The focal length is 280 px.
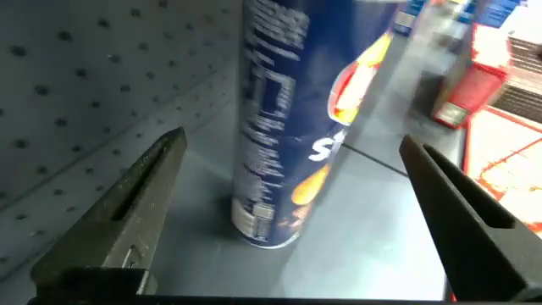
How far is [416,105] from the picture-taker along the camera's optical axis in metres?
0.400

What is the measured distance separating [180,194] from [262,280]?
10.4cm

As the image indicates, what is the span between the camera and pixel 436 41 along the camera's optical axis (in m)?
0.559

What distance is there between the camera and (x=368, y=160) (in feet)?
1.015

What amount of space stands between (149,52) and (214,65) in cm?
9.1

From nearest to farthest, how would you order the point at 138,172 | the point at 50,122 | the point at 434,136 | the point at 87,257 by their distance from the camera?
1. the point at 87,257
2. the point at 138,172
3. the point at 50,122
4. the point at 434,136

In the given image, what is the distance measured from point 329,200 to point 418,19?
0.480 meters

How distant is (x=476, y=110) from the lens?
34.5 cm

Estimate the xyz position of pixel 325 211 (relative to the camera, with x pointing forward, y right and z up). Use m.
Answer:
(0.257, 0.051, -0.051)

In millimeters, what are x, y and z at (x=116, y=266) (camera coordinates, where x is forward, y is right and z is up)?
(72, -41, -29)

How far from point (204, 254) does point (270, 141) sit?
0.410 ft

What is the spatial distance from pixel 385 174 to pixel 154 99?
0.243 meters

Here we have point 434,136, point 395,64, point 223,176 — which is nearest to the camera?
point 223,176

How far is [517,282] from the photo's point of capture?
65 millimetres

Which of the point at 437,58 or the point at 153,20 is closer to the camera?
the point at 153,20

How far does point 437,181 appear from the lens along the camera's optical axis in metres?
0.096

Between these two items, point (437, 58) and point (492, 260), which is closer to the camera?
point (492, 260)

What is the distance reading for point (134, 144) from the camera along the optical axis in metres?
0.241

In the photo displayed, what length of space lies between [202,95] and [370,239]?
0.221m

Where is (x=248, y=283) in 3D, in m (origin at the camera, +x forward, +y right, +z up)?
(0.204, -0.016, -0.094)

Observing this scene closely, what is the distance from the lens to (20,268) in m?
0.192

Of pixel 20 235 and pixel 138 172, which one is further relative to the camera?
pixel 20 235

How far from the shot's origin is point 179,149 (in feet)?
0.393
